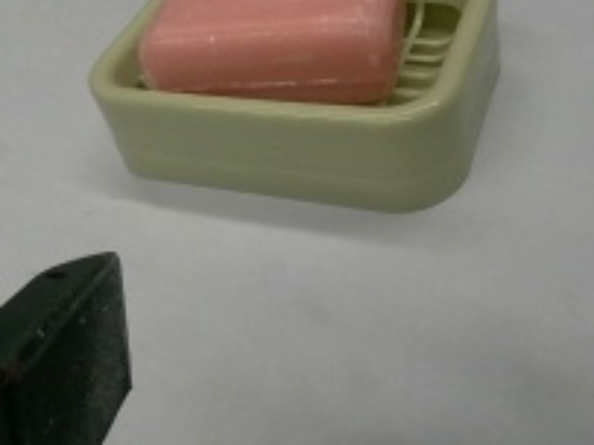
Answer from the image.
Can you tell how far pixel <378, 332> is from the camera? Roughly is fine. Approx. 16 cm.
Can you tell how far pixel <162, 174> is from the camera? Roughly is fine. Approx. 22 cm.
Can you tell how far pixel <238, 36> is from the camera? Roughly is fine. Approx. 19 cm.
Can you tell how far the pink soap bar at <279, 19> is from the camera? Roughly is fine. Approx. 18 cm.
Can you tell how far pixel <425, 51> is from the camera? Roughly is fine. Approx. 21 cm.
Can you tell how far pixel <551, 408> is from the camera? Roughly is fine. Approx. 14 cm.
